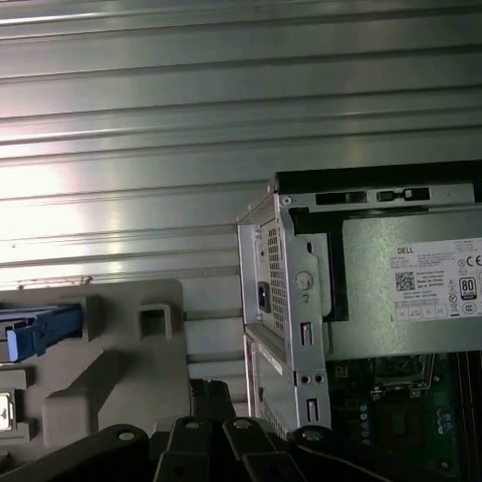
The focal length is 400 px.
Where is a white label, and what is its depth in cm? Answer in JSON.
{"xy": [452, 278], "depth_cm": 21.5}
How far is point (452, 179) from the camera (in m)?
0.21
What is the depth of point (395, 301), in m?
0.21
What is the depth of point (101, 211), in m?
0.38
